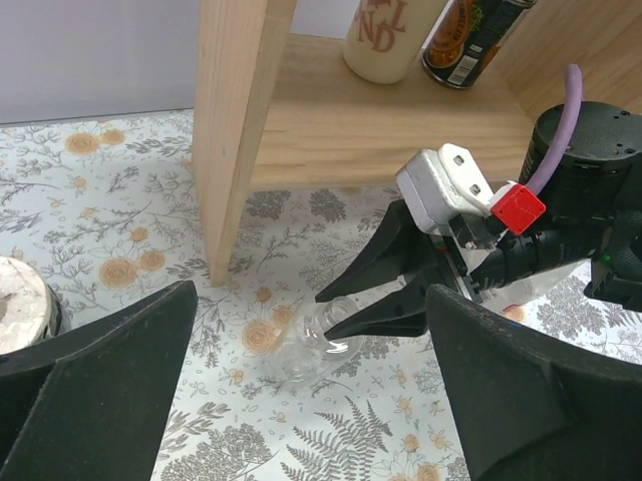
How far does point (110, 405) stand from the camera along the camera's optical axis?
0.089m

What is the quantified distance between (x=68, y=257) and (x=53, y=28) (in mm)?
264

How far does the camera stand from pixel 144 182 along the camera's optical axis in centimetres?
53.0

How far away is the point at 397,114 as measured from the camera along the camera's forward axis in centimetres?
41.2

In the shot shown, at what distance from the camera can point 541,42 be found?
1.513 feet

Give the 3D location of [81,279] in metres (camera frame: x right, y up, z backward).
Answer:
(-0.265, -0.040, -0.447)

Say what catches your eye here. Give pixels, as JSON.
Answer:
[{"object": "bottle", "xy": [301, 352]}]

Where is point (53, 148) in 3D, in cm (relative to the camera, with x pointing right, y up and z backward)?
(-34.4, 12.7, -51.6)

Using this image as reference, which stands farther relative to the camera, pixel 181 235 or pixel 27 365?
pixel 181 235

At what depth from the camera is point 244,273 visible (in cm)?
50.9

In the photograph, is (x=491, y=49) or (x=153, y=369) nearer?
(x=153, y=369)

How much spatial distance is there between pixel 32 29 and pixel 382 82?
1.309ft

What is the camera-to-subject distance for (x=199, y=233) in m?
0.517

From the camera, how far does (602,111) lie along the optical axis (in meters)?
0.227

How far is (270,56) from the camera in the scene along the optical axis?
8.51 inches

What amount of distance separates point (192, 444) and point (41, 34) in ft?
1.599

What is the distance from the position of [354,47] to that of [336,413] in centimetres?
40.5

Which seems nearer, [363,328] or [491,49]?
[363,328]
